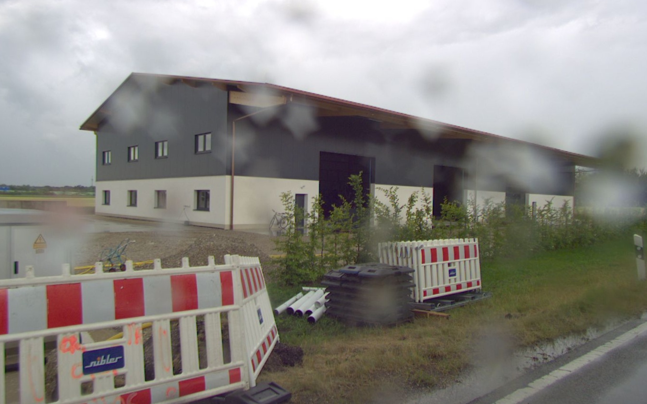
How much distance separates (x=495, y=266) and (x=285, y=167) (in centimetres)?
1866

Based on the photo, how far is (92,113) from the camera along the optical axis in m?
40.2

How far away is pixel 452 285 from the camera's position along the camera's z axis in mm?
8993

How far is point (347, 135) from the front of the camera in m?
34.1

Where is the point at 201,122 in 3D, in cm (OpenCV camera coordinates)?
(-756, -471, 2887)

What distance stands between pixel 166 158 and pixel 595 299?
96.7 feet

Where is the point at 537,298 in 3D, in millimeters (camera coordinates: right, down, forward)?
(3608, 1576, 8311)

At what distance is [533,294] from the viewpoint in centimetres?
918

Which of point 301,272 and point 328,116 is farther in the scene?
point 328,116

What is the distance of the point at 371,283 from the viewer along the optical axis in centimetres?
716

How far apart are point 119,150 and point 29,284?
33.7m

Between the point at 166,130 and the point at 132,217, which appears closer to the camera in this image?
the point at 166,130

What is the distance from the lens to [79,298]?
11.0m

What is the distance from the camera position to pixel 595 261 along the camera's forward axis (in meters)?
15.9

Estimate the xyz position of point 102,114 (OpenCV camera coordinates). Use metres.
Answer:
(-19.54, -7.45, 40.67)

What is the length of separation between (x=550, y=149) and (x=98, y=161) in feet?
142

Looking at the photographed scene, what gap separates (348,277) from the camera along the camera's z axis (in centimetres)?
763

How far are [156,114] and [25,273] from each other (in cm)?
2799

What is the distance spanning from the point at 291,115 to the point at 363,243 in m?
20.9

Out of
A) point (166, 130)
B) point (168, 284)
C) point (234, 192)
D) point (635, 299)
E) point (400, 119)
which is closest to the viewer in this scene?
point (635, 299)

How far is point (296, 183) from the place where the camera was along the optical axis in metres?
30.8

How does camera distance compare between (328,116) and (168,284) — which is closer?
(168,284)

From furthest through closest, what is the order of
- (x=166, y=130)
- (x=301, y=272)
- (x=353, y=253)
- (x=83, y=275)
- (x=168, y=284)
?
1. (x=166, y=130)
2. (x=83, y=275)
3. (x=168, y=284)
4. (x=353, y=253)
5. (x=301, y=272)
